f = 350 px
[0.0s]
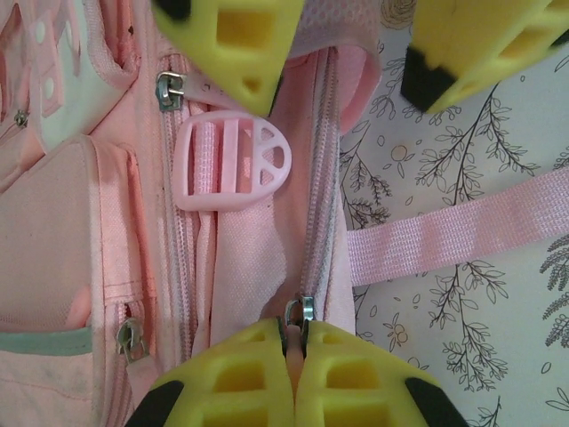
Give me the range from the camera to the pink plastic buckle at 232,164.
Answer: Approximately 11.1 cm.
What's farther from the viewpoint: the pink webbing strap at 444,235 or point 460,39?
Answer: The pink webbing strap at 444,235.
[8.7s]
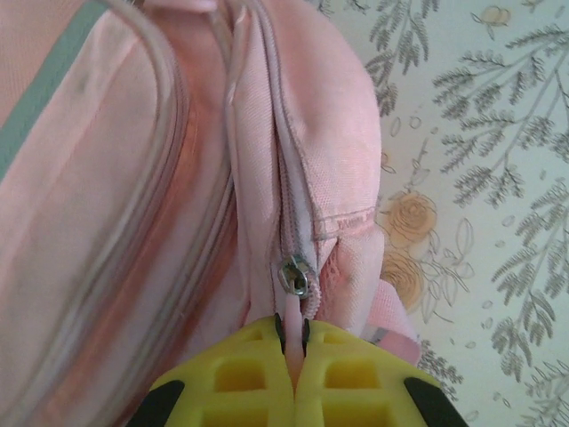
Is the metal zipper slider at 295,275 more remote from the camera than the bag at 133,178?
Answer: No.
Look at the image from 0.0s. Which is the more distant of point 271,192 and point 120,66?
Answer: Point 120,66.
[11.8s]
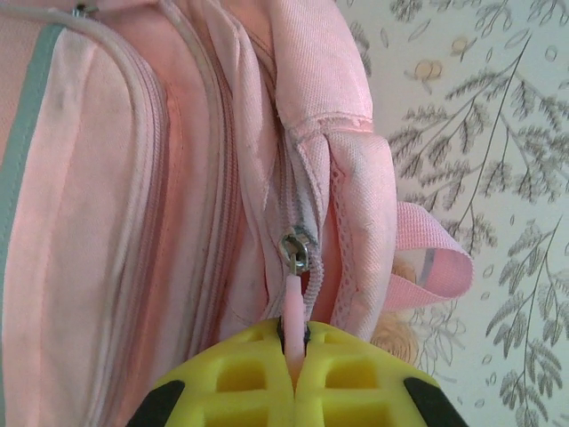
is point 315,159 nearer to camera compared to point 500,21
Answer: Yes.
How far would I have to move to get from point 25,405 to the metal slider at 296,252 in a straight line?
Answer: Approximately 15.6 cm.
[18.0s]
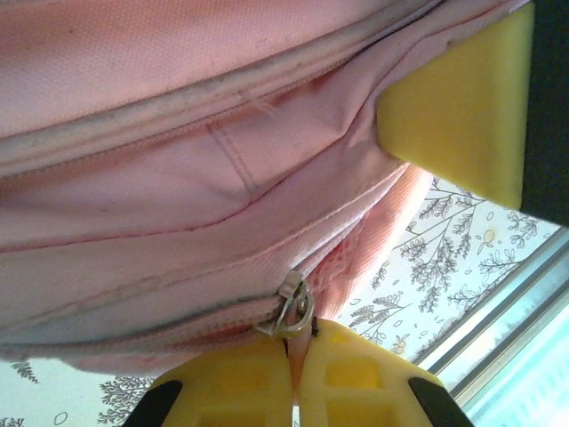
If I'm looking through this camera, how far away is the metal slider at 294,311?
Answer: Approximately 8.3 cm.
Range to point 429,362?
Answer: Approximately 22.9 cm.
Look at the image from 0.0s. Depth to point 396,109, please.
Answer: Approximately 19.7 cm.
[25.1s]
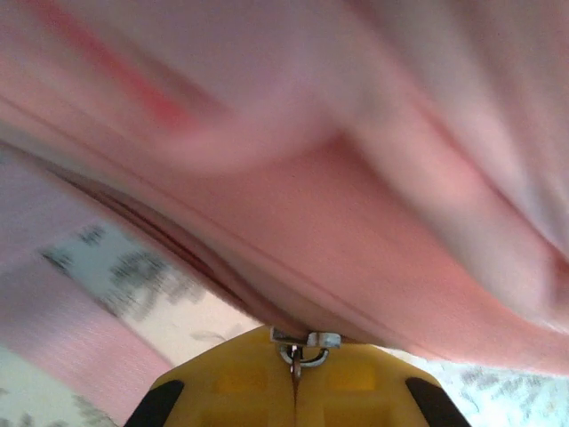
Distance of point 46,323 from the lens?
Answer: Approximately 10.7 cm.
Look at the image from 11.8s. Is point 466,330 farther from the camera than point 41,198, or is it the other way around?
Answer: Point 466,330.
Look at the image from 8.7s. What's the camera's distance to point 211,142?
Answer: Approximately 15.1 cm.
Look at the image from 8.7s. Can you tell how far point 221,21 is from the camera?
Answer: Approximately 14.5 cm.
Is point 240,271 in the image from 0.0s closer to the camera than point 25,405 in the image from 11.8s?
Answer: Yes.
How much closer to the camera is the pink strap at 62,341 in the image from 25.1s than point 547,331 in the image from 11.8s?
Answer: 6.2 cm.
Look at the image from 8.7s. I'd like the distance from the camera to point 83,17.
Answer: Approximately 16.3 cm.
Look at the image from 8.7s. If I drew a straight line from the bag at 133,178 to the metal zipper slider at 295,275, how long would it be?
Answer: Approximately 8.9 cm.
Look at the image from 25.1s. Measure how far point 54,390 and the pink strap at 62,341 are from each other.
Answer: Approximately 1.7 cm.
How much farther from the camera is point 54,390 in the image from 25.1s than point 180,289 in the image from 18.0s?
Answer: 2.9 cm.
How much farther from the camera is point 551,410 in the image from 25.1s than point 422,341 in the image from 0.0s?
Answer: 6.0 cm.
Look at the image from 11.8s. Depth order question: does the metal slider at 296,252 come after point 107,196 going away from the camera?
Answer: No.
